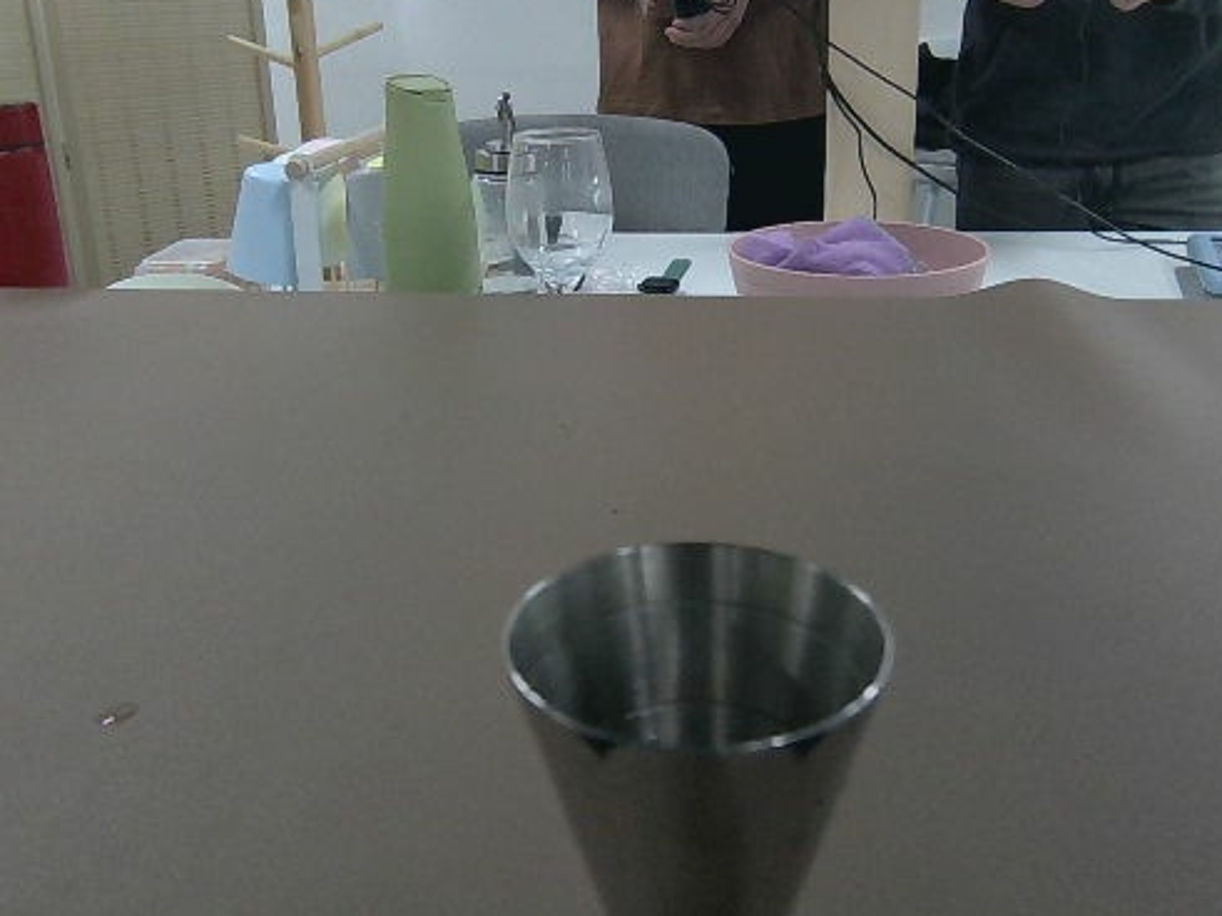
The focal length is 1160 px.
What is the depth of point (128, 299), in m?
0.76
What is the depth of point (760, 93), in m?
1.63
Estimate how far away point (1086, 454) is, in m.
0.48
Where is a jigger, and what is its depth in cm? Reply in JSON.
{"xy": [698, 683], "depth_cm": 16.5}
